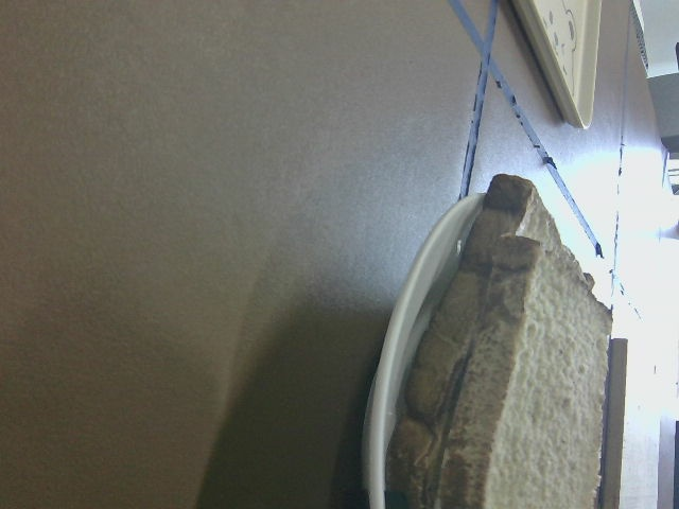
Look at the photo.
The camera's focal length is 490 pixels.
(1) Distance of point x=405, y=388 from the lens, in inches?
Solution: 6.4 inches
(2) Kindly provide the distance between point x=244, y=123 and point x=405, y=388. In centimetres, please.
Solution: 9.9 centimetres
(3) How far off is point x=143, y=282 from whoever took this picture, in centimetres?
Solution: 12.4 centimetres
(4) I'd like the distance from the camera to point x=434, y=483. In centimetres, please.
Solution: 14.6 centimetres
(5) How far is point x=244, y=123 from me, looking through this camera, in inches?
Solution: 5.8 inches
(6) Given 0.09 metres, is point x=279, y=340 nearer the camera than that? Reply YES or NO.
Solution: NO
